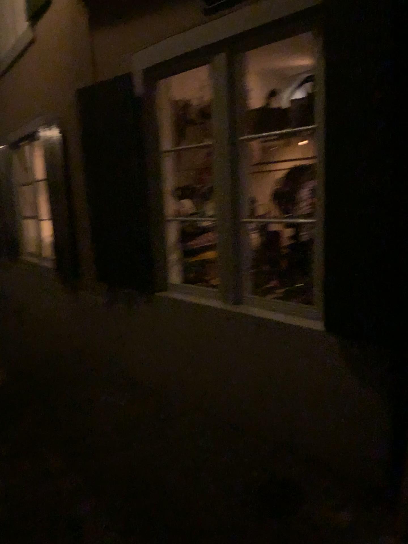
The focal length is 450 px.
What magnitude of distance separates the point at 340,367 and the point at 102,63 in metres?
2.72

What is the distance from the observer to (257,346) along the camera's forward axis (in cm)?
268

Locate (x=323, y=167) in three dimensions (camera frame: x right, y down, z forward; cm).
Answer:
(57, -47, 215)

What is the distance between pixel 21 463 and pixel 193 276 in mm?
1676

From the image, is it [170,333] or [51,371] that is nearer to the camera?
[170,333]

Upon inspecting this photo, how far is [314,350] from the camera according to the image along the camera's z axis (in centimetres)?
238

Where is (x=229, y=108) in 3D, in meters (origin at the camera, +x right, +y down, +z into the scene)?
(0.15, -0.92, 2.65)

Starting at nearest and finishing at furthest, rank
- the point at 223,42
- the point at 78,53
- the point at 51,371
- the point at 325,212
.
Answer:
1. the point at 325,212
2. the point at 223,42
3. the point at 78,53
4. the point at 51,371

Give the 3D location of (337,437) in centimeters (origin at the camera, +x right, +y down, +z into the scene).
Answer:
(70, 89, 235)

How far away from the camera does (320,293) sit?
7.41 feet

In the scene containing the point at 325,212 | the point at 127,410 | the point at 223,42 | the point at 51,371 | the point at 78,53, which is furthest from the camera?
the point at 51,371

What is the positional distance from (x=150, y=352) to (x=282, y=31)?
7.64ft

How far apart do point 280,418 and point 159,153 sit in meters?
1.90

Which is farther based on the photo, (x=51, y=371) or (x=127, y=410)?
(x=51, y=371)

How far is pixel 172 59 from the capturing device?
2896mm

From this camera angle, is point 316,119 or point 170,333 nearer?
point 316,119

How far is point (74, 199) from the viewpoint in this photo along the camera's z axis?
4.31m

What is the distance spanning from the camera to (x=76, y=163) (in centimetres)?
409

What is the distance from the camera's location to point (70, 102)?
13.1 ft

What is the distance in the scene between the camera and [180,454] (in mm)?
2635

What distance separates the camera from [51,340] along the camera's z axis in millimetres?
4863

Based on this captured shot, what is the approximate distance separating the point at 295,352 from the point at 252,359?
325mm

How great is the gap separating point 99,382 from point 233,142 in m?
2.23
